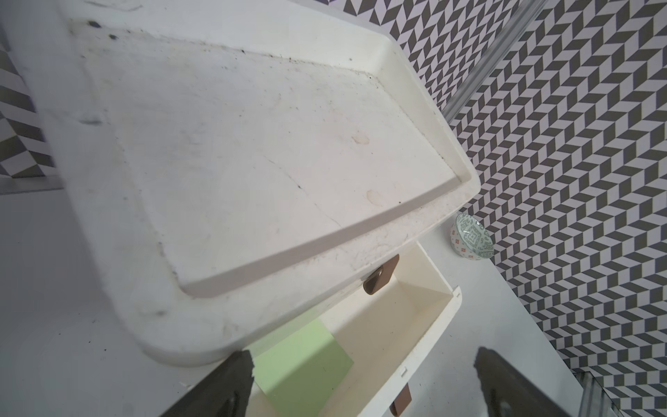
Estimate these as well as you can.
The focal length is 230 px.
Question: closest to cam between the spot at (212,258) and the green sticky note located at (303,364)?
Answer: The spot at (212,258)

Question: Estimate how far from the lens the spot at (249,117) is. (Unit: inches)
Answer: Roughly 5.7 inches

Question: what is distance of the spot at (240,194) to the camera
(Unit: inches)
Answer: Roughly 4.6 inches

